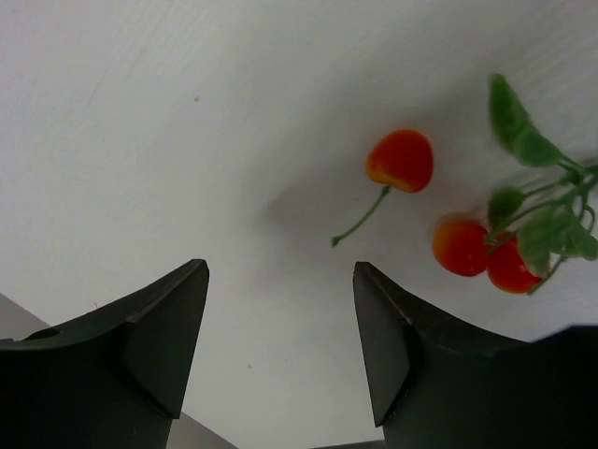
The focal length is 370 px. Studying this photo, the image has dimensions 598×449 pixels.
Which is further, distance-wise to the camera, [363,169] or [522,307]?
[522,307]

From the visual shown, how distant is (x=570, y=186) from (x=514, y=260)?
1.36 inches

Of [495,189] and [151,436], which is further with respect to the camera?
[495,189]

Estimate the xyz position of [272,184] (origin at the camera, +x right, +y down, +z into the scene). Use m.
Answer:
(-0.010, -0.021, 0.180)

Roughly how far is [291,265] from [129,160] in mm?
105

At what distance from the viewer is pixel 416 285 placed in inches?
7.81

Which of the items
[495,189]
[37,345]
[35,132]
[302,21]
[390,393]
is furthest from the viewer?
[35,132]

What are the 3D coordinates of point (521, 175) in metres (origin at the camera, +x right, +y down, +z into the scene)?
(0.093, -0.021, 0.147)

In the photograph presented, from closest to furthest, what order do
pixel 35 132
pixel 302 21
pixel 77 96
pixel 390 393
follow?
pixel 390 393
pixel 302 21
pixel 77 96
pixel 35 132

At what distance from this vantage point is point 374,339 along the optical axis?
0.114 m

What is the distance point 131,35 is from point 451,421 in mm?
172

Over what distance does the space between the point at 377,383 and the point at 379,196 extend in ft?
0.283

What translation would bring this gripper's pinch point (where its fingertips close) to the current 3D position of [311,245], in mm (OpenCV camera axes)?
(16, -7, 49)

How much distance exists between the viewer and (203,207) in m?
0.201

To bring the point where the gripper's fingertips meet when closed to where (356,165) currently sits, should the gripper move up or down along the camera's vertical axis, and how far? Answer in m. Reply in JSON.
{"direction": "up", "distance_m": 0.045}

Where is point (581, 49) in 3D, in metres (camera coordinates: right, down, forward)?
(0.093, -0.058, 0.117)

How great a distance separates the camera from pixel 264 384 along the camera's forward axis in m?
0.311

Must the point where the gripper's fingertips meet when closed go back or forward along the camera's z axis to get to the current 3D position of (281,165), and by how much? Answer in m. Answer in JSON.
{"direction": "forward", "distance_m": 0.023}

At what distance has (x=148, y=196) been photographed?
0.677 ft

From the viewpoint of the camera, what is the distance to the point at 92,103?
0.579 ft

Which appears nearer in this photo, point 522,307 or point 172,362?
point 172,362

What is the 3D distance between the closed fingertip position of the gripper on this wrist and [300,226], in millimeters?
47

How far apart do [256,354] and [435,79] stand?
23.0 centimetres

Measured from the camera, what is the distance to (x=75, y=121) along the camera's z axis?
18.6 cm

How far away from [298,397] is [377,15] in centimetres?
28.5

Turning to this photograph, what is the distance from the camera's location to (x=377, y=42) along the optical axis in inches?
5.13

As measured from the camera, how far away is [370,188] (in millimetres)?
168
